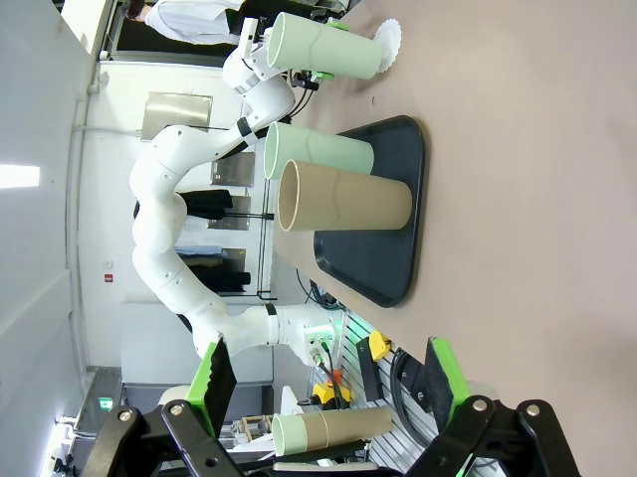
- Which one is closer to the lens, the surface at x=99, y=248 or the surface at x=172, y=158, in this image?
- The surface at x=172, y=158.
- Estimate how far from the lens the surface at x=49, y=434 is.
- Approx. 2.46 m.
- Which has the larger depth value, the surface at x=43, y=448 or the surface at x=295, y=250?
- The surface at x=43, y=448.
